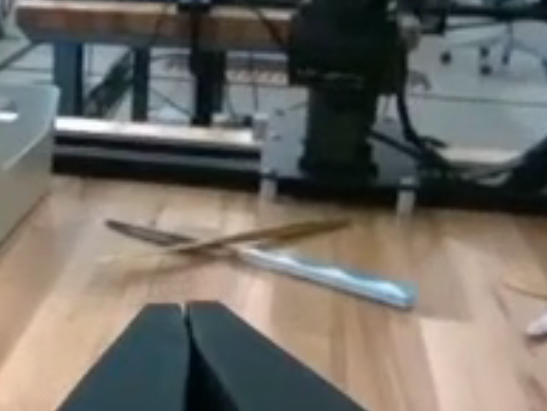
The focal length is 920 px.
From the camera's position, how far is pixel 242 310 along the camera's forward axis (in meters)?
0.563

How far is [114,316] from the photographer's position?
53.7 cm

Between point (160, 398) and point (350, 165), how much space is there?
2.286 feet

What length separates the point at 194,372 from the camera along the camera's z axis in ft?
0.285

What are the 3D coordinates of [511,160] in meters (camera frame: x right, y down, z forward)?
(0.187, -0.037, 0.788)

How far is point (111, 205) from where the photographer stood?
716mm

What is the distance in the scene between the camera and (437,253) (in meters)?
0.676

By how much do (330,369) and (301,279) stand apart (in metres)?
0.114

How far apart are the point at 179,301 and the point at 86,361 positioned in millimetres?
96

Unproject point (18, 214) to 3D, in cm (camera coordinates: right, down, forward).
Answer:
(-18.5, 0.6, 64.6)

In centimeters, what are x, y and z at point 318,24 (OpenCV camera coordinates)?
(3.1, -13.9, 71.6)

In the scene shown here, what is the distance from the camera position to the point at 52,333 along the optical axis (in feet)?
1.675

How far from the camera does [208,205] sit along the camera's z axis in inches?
28.87

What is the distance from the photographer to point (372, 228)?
28.15 inches

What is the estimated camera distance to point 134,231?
66.3 centimetres
